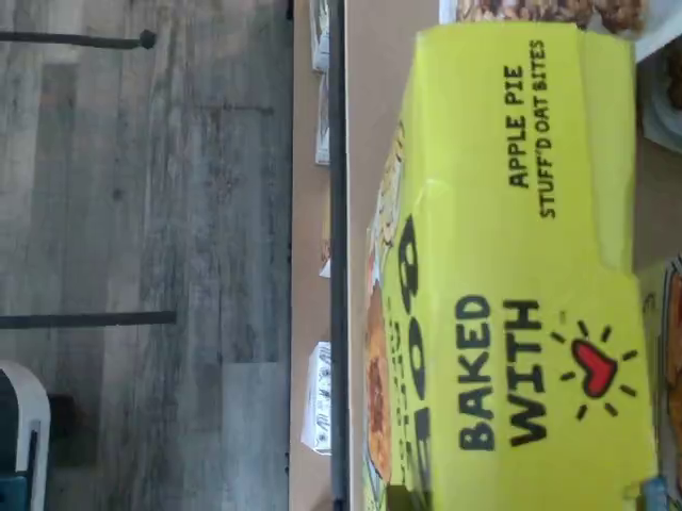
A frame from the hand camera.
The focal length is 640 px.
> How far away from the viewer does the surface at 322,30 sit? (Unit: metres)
About 0.920 metres.
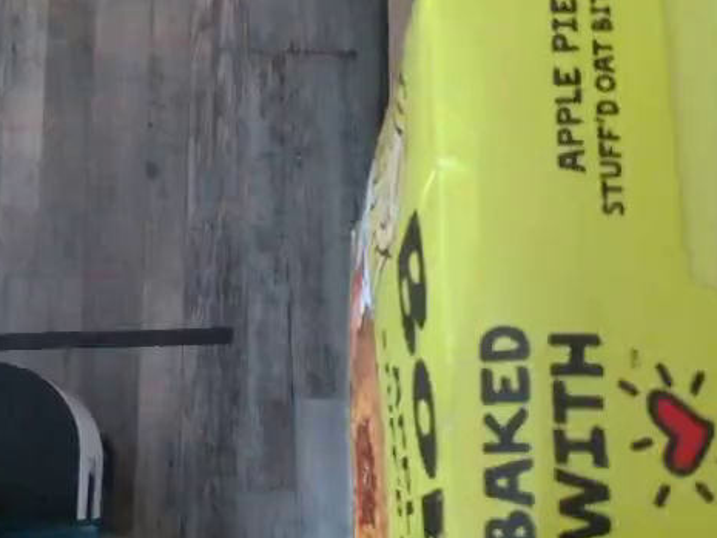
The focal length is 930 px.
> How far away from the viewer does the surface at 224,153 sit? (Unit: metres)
About 1.106 metres.
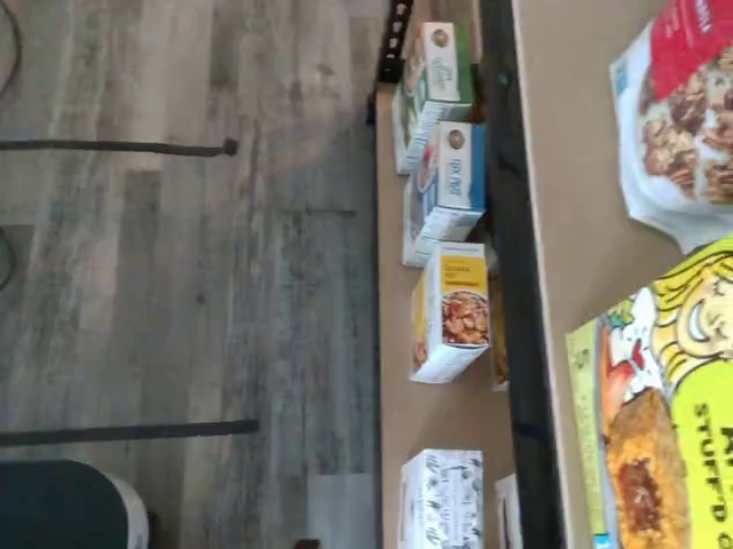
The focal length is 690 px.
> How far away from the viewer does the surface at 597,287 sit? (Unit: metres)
About 0.344 metres.
